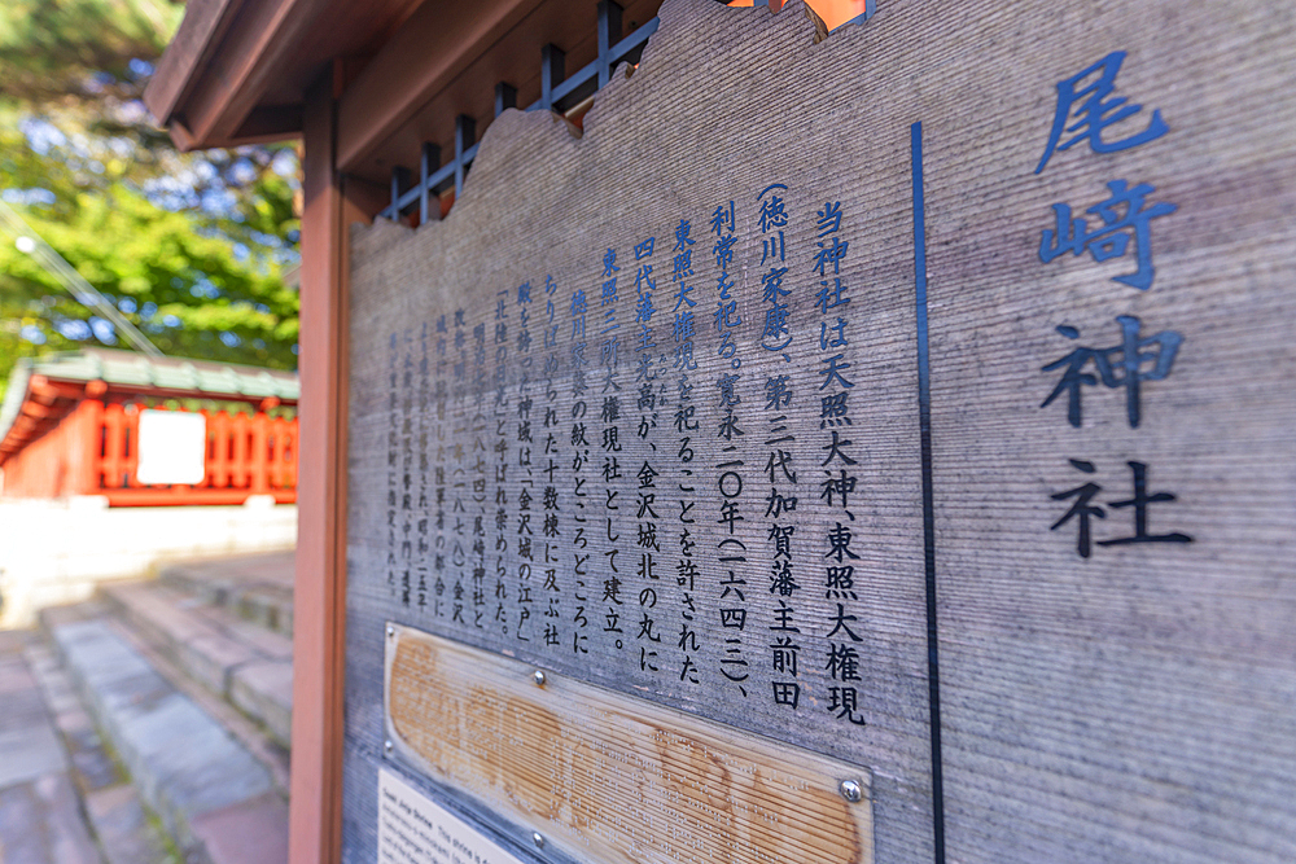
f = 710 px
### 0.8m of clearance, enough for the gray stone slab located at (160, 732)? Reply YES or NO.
YES

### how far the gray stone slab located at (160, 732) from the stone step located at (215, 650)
Roughly 0.51m.

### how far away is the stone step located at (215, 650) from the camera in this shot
It's 3.35m away.

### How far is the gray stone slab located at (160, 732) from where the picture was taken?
It's 2.88m away.

